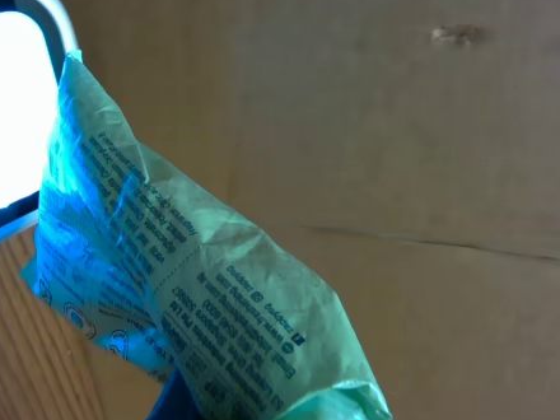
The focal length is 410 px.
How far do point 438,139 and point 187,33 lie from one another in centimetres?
13.4

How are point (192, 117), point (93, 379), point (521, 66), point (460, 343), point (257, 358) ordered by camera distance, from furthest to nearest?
1. point (93, 379)
2. point (460, 343)
3. point (192, 117)
4. point (521, 66)
5. point (257, 358)

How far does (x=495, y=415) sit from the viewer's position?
0.874 ft

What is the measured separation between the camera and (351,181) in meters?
0.223

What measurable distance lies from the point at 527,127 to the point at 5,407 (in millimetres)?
319

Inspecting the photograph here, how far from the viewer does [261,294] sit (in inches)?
2.90

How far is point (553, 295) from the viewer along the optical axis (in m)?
0.225

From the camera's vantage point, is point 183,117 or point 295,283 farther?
point 183,117

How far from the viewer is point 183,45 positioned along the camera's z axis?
210 mm

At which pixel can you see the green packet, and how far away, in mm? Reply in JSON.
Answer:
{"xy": [210, 315], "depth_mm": 73}

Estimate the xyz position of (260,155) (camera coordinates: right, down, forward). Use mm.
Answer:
(-11, -30, 228)

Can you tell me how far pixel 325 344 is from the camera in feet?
0.240

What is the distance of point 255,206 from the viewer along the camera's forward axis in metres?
0.242

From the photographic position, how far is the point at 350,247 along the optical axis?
240mm

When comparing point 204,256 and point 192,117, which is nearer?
point 204,256

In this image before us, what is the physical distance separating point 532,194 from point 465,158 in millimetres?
35

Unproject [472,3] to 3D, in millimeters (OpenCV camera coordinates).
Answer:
(78, -85, 178)

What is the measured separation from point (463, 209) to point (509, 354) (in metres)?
0.094
